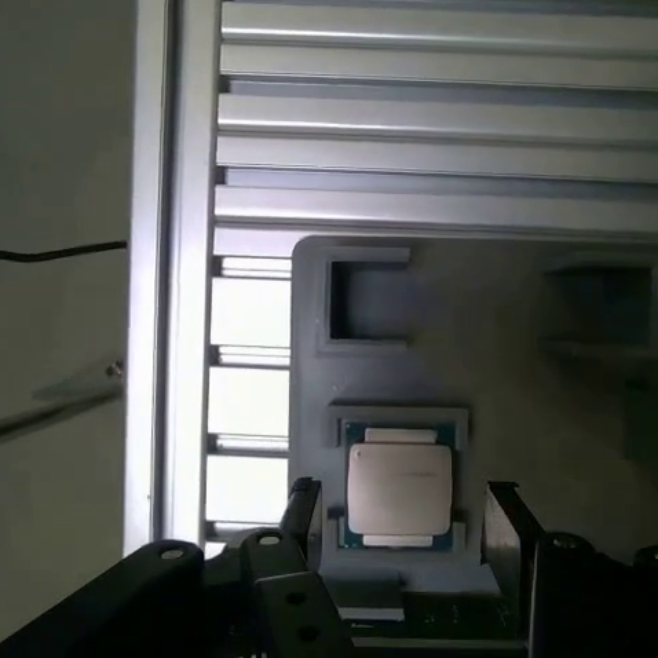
Question: will need to grip the small silvery-white square cpu, how wide is it
Answer: Side to side, the width of the small silvery-white square cpu is about 4.2 cm.

Question: Along the viewing direction, how far away is the small silvery-white square cpu?
Answer: Measured from the camera, the small silvery-white square cpu is 22.1 cm away.

